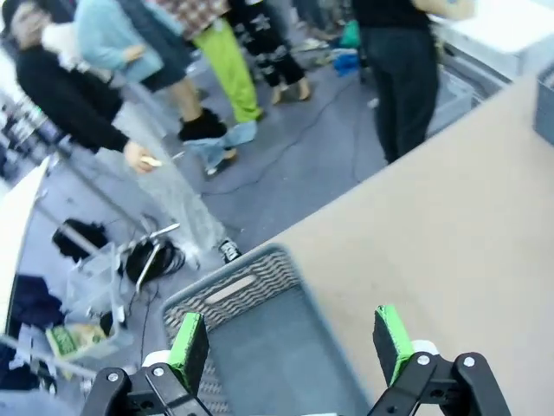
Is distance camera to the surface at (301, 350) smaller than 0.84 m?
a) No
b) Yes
b)
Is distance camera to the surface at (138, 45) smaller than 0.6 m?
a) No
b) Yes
a)
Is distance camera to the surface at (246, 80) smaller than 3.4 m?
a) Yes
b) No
a)
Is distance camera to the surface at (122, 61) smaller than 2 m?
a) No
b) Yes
b)
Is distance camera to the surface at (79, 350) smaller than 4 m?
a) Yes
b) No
a)
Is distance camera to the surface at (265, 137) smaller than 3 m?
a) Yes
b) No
a)
